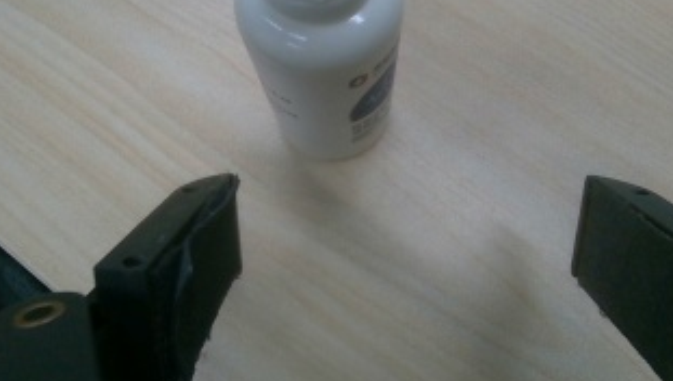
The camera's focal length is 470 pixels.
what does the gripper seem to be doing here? It seems to be lining up, jaws open, to pick up the white bottle.
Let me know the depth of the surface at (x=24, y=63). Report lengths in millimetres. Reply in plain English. Somewhere near 138 mm.
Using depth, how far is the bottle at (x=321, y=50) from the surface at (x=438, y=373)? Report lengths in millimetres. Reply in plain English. Roughly 81 mm.
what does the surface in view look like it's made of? It looks like light wood or a wood-grain laminate.
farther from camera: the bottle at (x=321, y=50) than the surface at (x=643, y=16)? No
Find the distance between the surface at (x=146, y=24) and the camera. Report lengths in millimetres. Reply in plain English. The surface at (x=146, y=24) sits about 140 mm away.
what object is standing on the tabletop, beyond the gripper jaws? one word Bottle
